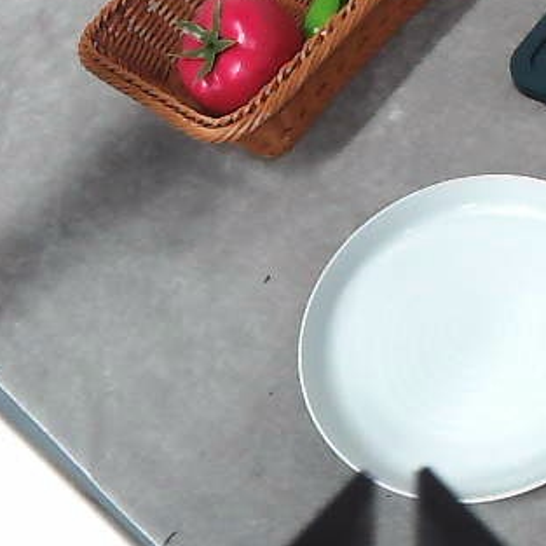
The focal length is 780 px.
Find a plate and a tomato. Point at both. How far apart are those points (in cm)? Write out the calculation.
Plate: pixel (478, 335), depth ≈ 40.8 cm
Tomato: pixel (236, 47), depth ≈ 48.5 cm
Gap in the image plane ≈ 22.4 cm
Depth gap = 48.5 − 40.8 = 7.7 cm
Distance = √(gap in the image plane² + depth gap²) = √(22.4² + 7.7²) = 23.7 cm
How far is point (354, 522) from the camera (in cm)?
10.2
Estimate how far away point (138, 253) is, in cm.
52.0
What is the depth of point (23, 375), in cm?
50.1
